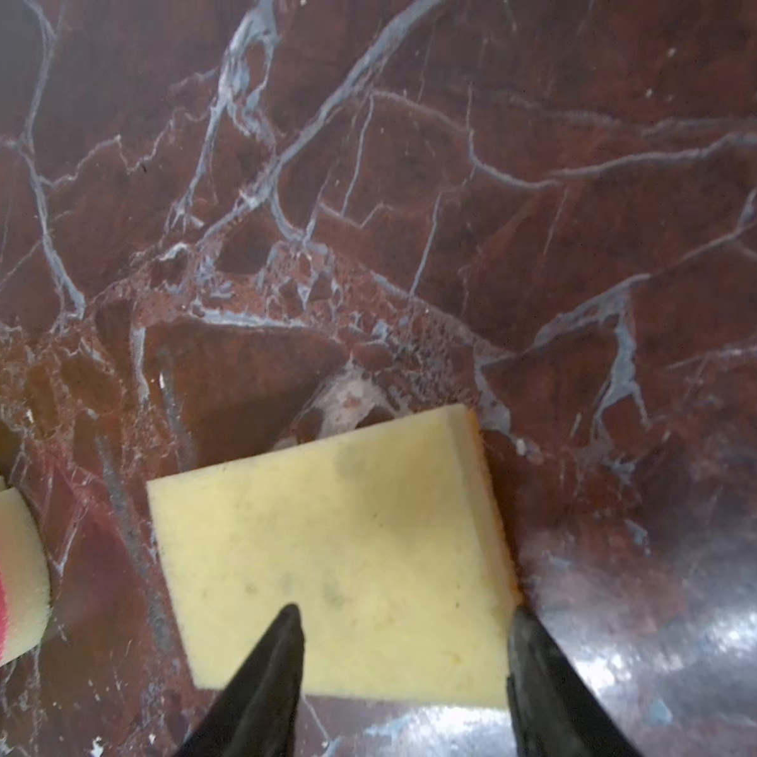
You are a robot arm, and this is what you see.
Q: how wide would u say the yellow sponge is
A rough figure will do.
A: 3 inches
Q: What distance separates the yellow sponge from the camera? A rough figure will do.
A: 5 inches
